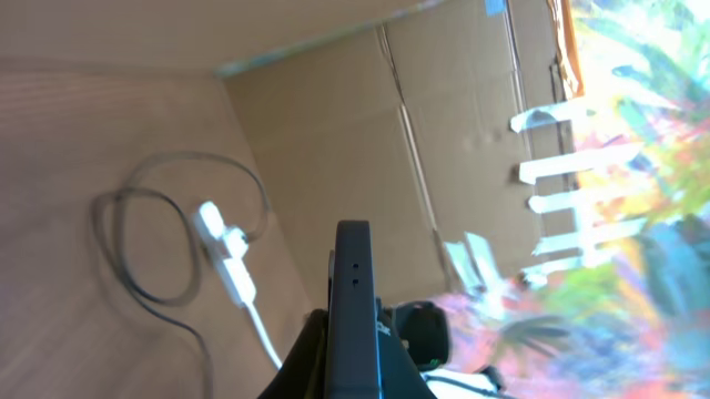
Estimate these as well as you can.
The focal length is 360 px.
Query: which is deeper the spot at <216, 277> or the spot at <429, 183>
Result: spot at <429, 183>
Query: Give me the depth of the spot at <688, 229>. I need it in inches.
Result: 41
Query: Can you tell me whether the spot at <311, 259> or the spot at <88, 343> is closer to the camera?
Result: spot at <88, 343>
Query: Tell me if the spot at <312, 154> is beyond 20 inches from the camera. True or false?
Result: True
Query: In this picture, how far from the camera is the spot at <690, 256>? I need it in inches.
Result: 42
